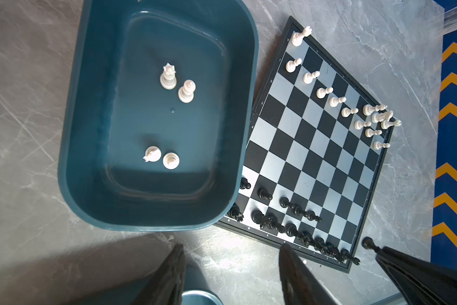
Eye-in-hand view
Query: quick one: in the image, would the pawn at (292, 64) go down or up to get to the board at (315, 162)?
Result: down
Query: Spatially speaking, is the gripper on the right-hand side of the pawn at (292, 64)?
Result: no
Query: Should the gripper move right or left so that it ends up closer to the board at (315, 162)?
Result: right
